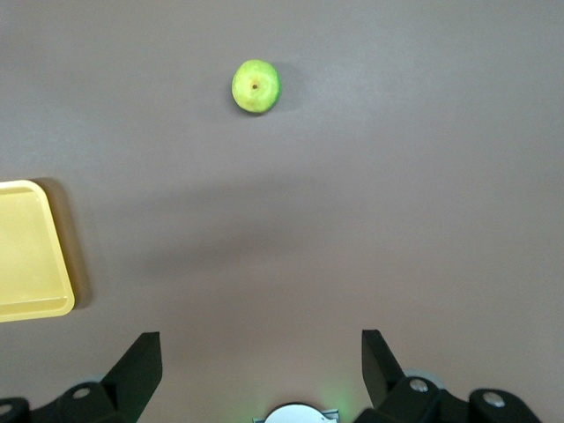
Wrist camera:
Seen from the camera, pixel (95,104) lies at a depth of 0.586 m.
From the look of it, pixel (361,96) is 0.578 m from the camera.
From the viewpoint of this photo, pixel (338,134) is 0.594 m away.
Pixel (227,297) appears at a camera distance of 0.668 m.
